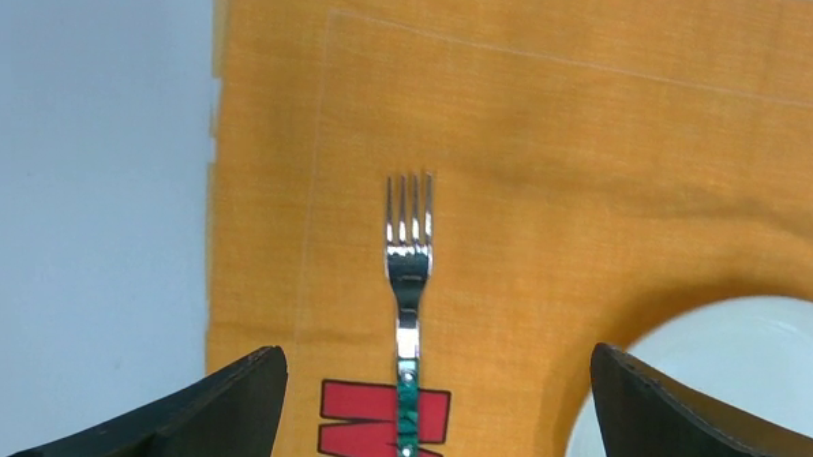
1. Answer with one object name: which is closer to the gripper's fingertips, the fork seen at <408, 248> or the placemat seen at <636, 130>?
fork
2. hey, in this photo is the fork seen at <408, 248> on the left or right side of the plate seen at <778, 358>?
left
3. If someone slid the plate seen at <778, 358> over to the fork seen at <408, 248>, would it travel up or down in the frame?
up
